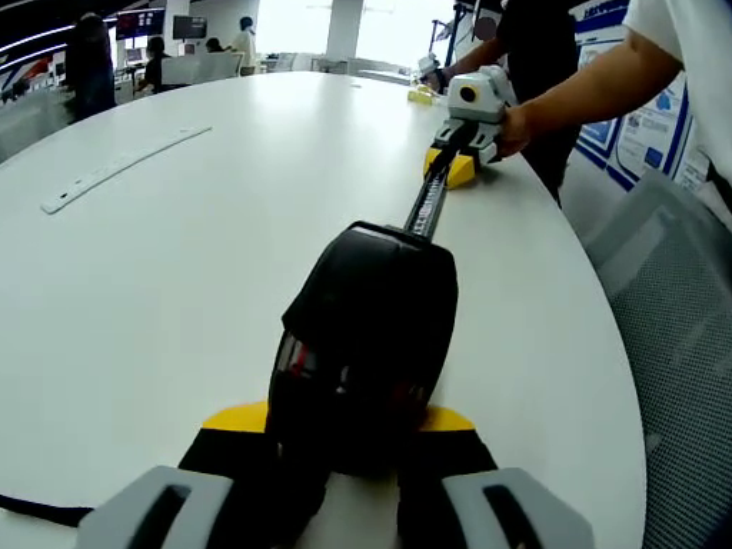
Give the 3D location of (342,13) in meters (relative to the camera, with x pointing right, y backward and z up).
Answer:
(-0.345, -3.873, 4.650)

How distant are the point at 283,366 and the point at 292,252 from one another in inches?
5.68

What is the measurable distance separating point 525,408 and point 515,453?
0.030 metres

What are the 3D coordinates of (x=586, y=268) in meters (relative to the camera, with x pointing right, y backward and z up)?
(0.250, -0.274, 0.006)

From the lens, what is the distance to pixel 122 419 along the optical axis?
0.093m

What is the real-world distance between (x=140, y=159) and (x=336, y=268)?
0.393m

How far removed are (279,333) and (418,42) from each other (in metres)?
5.553

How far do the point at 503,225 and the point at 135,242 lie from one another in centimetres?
35.0

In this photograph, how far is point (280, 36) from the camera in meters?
4.228

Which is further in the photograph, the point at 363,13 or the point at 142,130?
the point at 363,13

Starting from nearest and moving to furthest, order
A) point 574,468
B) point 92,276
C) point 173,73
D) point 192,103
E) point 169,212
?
point 574,468 < point 92,276 < point 169,212 < point 192,103 < point 173,73

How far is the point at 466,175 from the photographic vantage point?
0.338 m

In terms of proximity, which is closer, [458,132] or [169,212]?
[169,212]

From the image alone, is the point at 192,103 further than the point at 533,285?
Yes

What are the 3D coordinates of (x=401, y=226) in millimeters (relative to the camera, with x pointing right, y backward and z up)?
(30, -256, 41)

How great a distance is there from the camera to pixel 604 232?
30.6cm

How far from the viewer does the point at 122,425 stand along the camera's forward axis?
0.091 meters

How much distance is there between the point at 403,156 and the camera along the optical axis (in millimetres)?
410

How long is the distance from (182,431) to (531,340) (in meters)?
0.208

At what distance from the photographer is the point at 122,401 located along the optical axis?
0.099 m

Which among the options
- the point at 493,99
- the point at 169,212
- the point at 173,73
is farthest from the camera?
the point at 173,73

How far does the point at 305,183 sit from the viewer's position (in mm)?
289

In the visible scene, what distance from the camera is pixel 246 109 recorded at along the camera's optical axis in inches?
20.84
